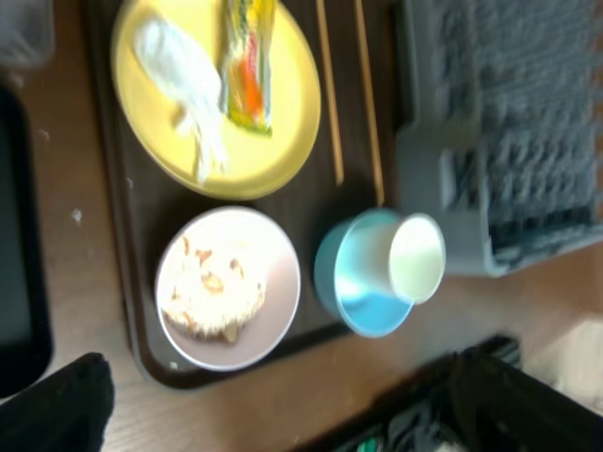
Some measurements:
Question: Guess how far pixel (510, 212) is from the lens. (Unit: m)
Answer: Roughly 0.599m.

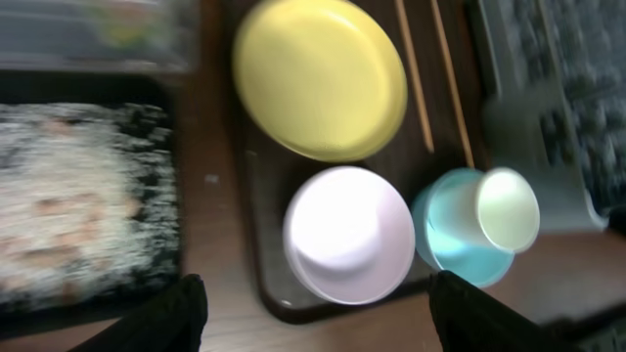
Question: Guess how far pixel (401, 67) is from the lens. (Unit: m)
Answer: Roughly 0.357m.

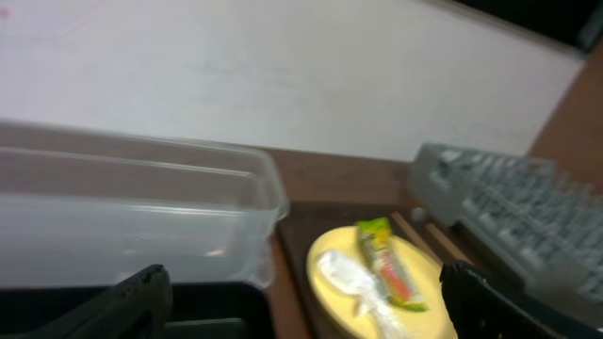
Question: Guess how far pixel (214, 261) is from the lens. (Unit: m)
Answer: Roughly 0.308m.

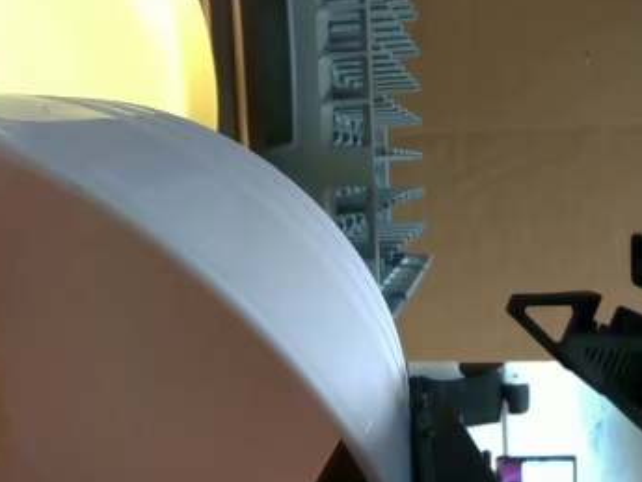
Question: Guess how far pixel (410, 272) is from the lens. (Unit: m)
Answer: Roughly 0.786m.

